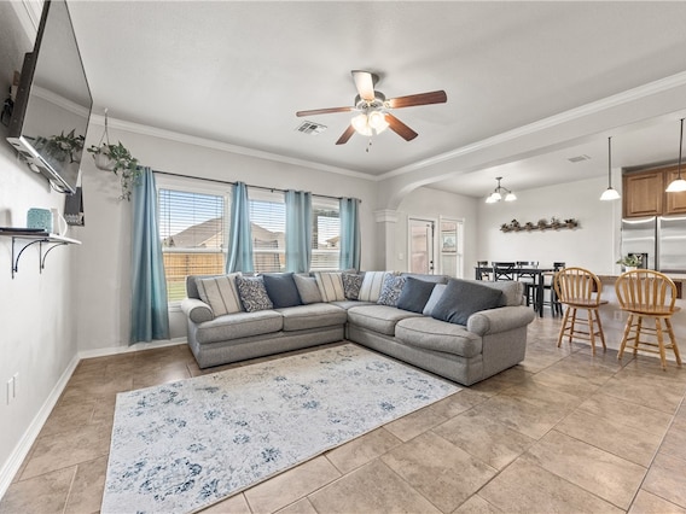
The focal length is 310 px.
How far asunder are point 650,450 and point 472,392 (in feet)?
3.55

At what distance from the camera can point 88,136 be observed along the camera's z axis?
3.60m

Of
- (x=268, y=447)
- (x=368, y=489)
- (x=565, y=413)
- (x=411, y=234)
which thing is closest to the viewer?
(x=368, y=489)

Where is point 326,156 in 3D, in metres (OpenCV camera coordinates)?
(-0.26, -1.63, 4.99)

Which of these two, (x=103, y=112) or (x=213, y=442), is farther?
(x=103, y=112)

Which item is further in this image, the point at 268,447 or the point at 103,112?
the point at 103,112

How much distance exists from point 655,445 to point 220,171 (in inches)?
200

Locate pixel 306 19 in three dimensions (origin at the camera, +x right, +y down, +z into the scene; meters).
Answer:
(-0.25, -1.62, 2.12)

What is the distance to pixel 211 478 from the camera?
1643 millimetres

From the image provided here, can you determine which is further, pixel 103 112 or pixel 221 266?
pixel 221 266

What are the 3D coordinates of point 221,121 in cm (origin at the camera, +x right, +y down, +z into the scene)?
(-145, -162, 371)

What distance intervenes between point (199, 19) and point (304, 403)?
2.88 m

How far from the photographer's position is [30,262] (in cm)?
205

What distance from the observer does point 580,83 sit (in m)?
2.85

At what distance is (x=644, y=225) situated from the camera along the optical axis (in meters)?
5.28

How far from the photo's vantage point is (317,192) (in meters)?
5.41

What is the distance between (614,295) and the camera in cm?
383

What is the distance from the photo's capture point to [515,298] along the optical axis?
3.22 m

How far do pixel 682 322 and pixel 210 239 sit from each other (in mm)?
5822

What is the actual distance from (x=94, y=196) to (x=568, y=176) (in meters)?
8.01

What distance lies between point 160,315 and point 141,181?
1.67m

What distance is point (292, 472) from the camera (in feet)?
5.53

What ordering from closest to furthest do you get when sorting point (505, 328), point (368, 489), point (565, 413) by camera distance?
point (368, 489)
point (565, 413)
point (505, 328)
